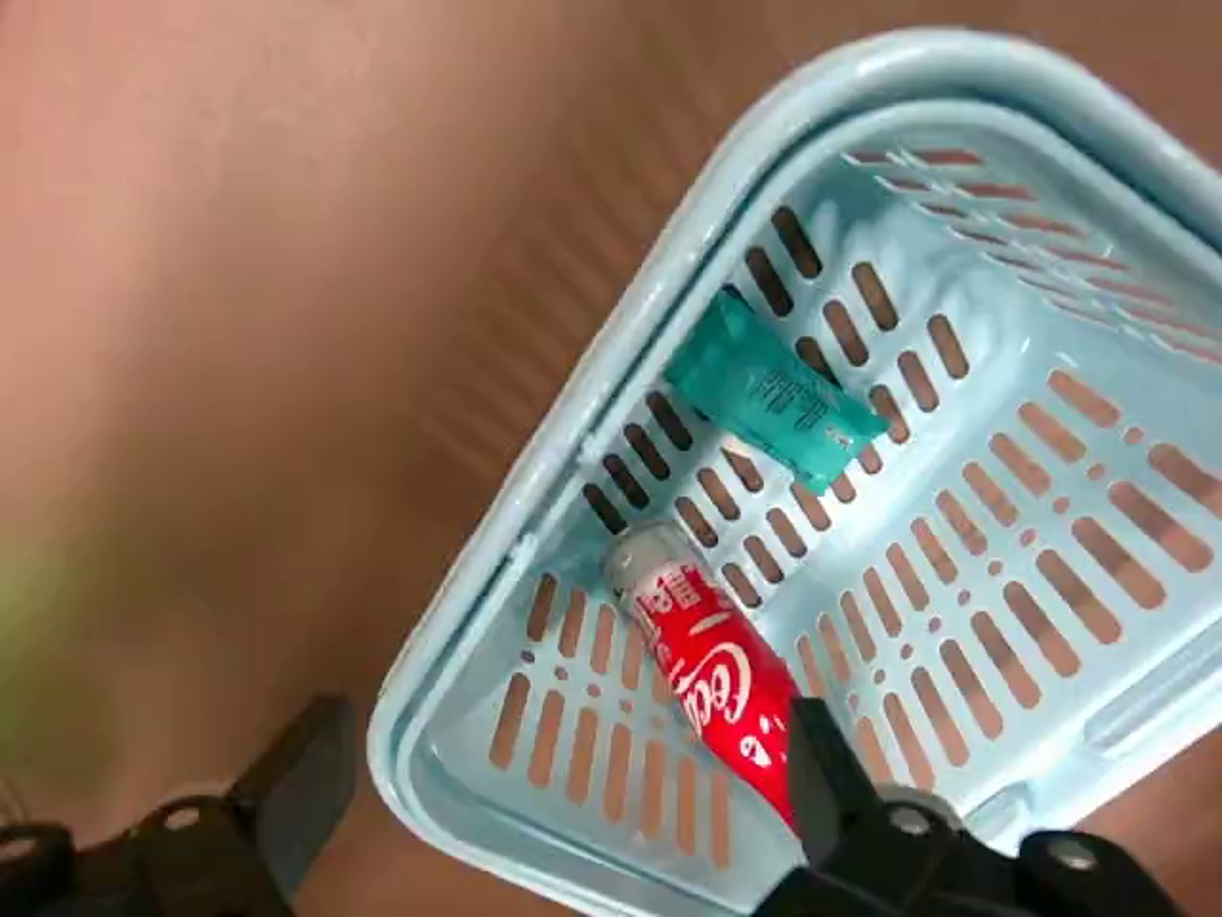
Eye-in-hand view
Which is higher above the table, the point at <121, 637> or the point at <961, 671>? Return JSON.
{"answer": "point at <961, 671>"}
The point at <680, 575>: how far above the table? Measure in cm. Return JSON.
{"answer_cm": 7.3}
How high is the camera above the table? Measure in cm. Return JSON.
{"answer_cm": 37.0}
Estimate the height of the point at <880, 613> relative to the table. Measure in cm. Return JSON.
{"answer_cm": 4.3}
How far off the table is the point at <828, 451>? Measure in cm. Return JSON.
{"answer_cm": 2.5}
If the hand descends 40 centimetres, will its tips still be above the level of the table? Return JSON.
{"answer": false}
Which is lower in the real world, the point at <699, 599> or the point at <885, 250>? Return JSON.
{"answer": "point at <885, 250>"}
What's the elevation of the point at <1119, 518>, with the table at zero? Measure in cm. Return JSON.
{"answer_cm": 9.2}
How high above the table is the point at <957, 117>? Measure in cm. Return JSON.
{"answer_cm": 18.1}
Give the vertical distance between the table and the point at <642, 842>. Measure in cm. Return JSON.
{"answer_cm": 16.4}
